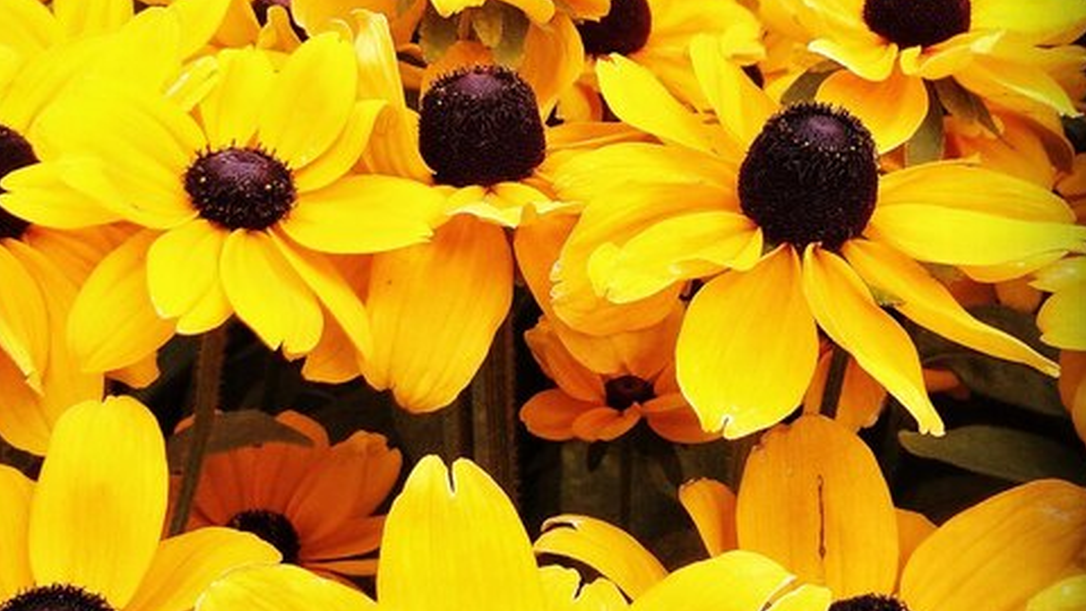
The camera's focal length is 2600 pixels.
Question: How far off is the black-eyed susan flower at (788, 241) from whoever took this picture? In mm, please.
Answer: 371 mm.

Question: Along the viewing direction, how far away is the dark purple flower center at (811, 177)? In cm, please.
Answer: About 36.8 cm.

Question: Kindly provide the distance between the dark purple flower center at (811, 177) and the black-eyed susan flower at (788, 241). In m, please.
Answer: roughly 0.010 m

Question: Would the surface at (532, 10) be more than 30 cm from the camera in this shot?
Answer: Yep.

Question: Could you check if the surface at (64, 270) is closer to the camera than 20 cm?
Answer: Nope.

